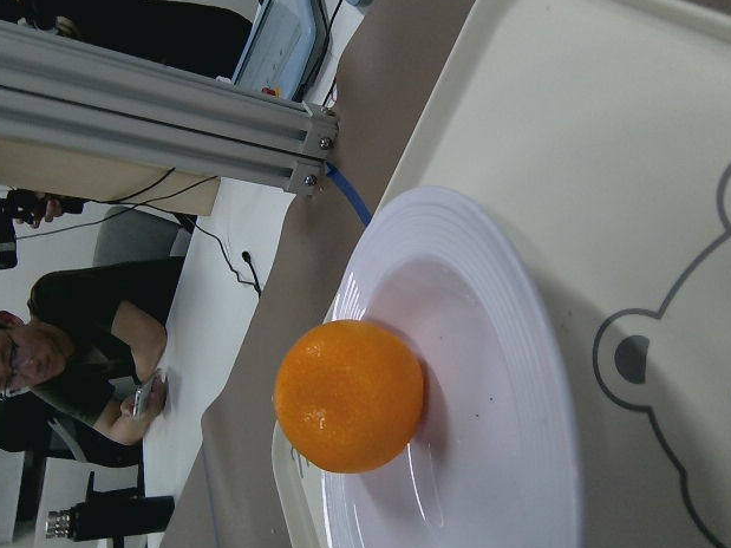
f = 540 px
Of the surface at [459, 18] and the surface at [643, 104], which is a longer way from the camera?
My answer is the surface at [459, 18].

I'd like to know how much farther the surface at [235, 89] is than the surface at [406, 532] from where the camera is.
It's 3.5 inches deeper.

What's the distance to the surface at [351, 402] from the camera position?
It's 10.1 inches away.

Estimate how far from the lens the surface at [360, 360] is.
Close to 10.4 inches.

